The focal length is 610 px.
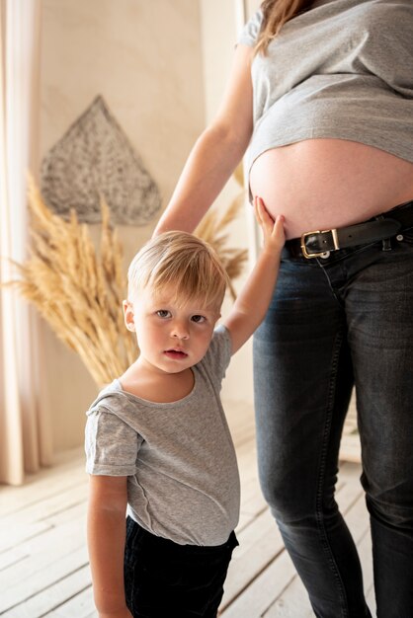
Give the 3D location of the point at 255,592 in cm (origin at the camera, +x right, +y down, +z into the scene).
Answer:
(13, 73, 158)

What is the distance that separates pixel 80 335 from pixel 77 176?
809 millimetres

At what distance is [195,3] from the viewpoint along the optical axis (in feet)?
11.6

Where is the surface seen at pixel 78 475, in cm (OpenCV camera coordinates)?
(-51, 67, 246)

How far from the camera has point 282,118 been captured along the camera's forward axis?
105cm

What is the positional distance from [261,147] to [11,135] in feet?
5.08

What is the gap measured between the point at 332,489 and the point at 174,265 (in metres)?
0.55

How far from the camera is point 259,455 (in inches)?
46.1

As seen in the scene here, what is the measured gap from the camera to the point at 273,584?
63.5 inches

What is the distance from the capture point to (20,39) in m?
2.31

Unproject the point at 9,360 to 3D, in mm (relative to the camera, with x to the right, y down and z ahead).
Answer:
(-753, 198, 2340)

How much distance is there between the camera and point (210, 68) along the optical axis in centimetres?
356

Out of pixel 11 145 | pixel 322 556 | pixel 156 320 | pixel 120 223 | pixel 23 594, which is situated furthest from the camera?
pixel 120 223

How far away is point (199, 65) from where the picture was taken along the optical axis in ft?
11.7

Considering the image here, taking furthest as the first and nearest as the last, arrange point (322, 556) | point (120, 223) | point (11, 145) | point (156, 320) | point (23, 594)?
point (120, 223) > point (11, 145) > point (23, 594) > point (322, 556) > point (156, 320)

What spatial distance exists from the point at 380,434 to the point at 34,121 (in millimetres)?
1907

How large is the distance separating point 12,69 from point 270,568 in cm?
195

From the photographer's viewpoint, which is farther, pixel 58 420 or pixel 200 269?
pixel 58 420

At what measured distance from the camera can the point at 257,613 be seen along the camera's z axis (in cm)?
149

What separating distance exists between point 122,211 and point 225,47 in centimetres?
125

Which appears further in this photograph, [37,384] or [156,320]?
[37,384]

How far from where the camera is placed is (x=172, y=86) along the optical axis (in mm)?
3350

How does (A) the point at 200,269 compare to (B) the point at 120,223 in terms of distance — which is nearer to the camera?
(A) the point at 200,269
